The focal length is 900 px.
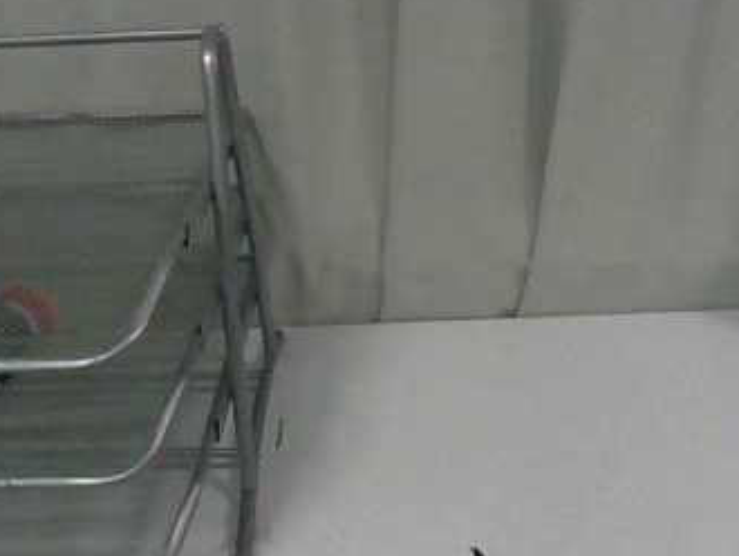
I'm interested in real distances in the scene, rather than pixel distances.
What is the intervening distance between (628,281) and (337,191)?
25.1 centimetres

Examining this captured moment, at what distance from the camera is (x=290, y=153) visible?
686mm

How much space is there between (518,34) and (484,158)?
90mm

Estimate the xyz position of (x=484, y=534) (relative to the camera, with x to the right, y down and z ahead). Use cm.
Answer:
(6.8, 15.0, 51.1)

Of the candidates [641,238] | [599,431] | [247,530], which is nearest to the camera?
[247,530]

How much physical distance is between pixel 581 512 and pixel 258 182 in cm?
34.4

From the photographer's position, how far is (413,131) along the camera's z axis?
67.3cm

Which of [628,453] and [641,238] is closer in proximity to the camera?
[628,453]

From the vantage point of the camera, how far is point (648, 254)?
0.735m

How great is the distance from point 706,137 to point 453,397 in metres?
0.269

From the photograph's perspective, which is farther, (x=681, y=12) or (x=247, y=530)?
(x=681, y=12)

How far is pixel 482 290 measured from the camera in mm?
746

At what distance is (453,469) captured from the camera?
0.568m

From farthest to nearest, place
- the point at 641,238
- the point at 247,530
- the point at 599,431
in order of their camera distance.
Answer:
the point at 641,238
the point at 599,431
the point at 247,530

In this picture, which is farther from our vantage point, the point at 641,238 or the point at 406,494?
the point at 641,238

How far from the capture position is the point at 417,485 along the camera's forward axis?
554 millimetres

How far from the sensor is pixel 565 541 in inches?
19.85

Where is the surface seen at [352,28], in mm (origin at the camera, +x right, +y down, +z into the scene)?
(-12, -174, 653)

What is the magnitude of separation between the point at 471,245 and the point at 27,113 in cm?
34.8

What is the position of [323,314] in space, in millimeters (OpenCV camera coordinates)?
(-39, 32, 752)

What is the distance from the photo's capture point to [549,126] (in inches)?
26.81

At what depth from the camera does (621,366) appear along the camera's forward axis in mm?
684

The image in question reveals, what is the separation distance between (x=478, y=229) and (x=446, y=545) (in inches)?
11.50
